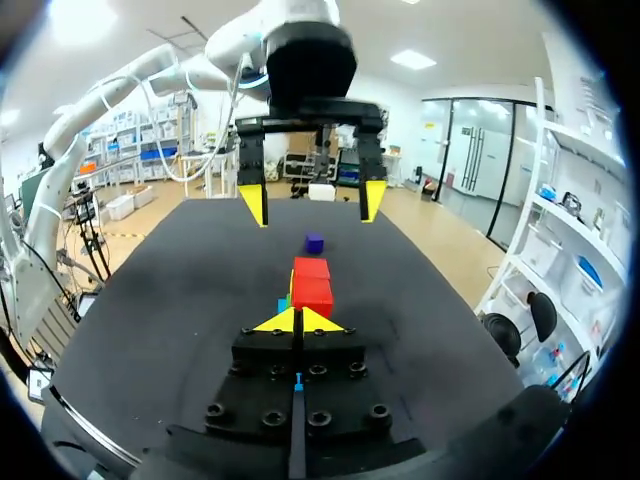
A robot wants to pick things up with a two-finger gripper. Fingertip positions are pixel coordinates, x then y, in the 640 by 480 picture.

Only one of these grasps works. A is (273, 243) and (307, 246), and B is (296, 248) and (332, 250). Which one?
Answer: B

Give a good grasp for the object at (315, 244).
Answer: [[297, 244], [330, 247]]

